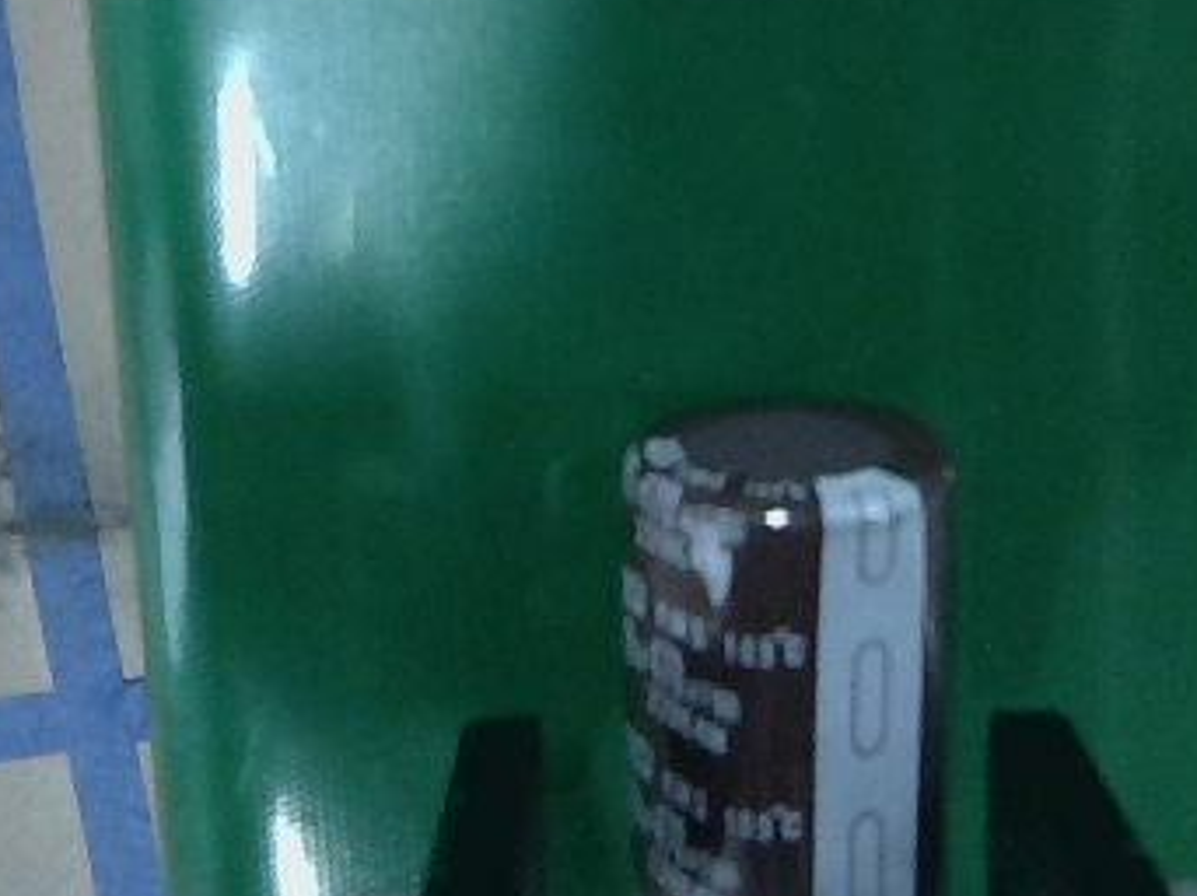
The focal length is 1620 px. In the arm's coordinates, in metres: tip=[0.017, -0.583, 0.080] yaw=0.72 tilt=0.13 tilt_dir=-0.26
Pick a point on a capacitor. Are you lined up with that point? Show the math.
Capacitor: at (785, 523)
Going straight down, the gripper lands at: (761, 810)
Error right in the image ≈ 0.000 m
Error up in the image ≈ 0.036 m
Image right, in the arm's axes = (cos(yaw), sin(yaw)) = (cos(0.72), sin(0.72)) = (0.752, 0.659)
Image up, in the arm's axes = (-sin(yaw), cos(yaw)) = (-0.659, 0.752)
Move = error right · image right + error up · image up = 0.000 · (0.752, 0.659) + 0.036 · (-0.659, 0.752) = (-0.024, 0.027) m
New position = tip + move = (0.017, -0.583) + (-0.024, 0.027) = (-0.007, -0.556) m
Distance to move = √((-0.024)² + 0.027²) = 0.036 m
Lined up (within 0.02 m)? 0.036 ≥ 0.02, so no
